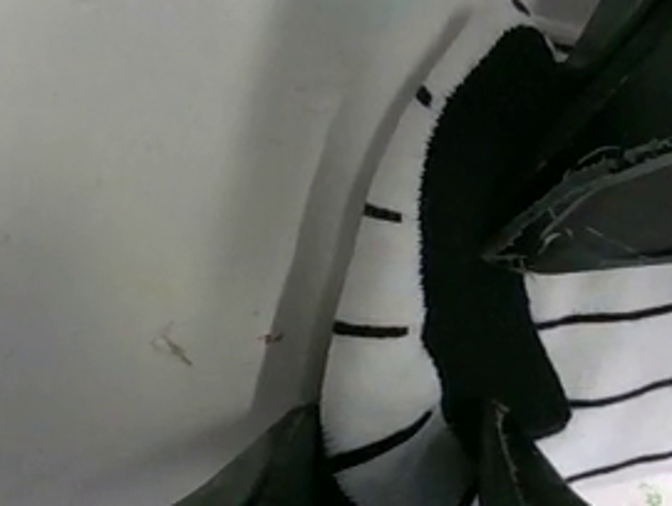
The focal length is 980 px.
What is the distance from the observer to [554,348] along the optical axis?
0.16m

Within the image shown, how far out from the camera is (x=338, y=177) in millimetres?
142

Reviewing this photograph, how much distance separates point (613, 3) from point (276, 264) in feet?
0.19

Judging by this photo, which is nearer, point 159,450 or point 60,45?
point 60,45

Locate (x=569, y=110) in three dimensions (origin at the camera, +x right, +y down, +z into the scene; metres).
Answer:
(0.030, -0.018, 0.124)

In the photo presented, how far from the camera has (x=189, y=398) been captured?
0.475 ft

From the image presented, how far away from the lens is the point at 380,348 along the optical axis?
0.476 ft

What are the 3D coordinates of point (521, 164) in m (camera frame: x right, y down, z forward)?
(0.026, -0.012, 0.136)

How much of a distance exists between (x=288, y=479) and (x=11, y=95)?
0.188 feet

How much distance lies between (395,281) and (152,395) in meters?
0.04

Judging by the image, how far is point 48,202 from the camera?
12.9 centimetres

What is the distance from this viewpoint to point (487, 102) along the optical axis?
0.458 ft

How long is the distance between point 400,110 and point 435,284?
26 mm

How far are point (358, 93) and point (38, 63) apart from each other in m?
0.04

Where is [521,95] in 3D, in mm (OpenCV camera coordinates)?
(27, -23, 140)

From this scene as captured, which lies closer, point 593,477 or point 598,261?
point 598,261

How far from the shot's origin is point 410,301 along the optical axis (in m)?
0.14

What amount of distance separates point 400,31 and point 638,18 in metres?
0.04

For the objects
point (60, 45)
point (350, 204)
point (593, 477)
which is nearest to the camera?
point (60, 45)

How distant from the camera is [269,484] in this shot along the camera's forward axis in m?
0.11

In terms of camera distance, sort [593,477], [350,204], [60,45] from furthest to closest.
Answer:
[593,477] → [350,204] → [60,45]

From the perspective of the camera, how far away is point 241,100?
134 mm

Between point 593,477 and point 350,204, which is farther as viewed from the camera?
point 593,477
